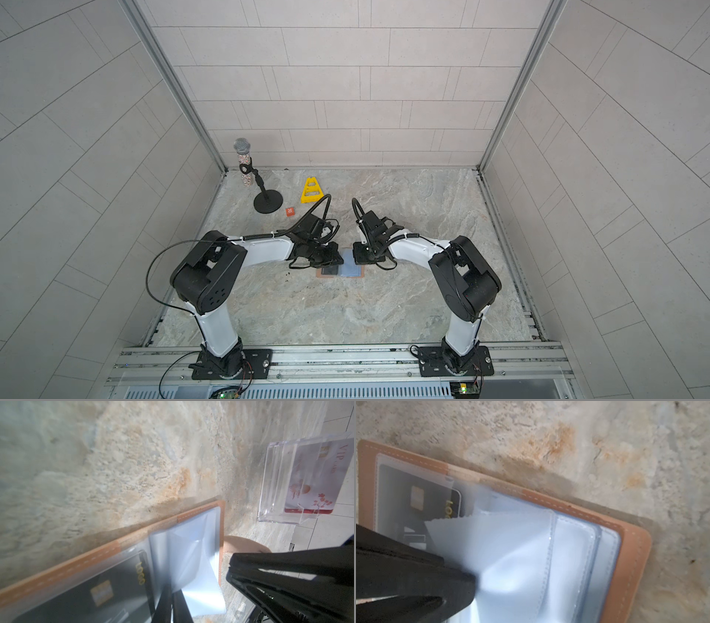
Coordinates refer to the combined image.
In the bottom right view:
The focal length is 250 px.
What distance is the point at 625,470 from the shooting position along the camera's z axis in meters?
0.099

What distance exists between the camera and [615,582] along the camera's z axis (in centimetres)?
10.4

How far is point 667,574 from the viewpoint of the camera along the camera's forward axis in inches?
3.82

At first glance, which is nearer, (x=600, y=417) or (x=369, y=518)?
(x=600, y=417)

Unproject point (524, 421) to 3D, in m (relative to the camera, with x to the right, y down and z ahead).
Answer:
(-0.004, -0.038, 0.116)

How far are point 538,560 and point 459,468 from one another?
0.059 metres

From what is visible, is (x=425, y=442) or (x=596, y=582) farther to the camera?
(x=425, y=442)

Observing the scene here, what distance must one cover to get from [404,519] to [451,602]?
0.059 meters

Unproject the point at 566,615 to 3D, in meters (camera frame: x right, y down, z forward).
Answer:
(0.016, 0.044, 0.115)

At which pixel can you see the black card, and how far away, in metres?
[419, 500], 0.145 metres

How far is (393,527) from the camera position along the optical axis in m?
0.157

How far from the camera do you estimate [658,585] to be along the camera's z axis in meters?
0.099

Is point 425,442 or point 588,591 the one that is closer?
point 588,591

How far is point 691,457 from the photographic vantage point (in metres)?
0.088

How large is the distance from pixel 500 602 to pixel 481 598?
0.038 ft

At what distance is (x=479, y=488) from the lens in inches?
5.03

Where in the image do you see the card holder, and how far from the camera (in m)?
(628, 567), 0.101 m

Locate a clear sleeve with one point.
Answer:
[513, 551]

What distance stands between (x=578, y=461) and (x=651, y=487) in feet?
0.102

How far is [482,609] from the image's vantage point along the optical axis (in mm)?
136
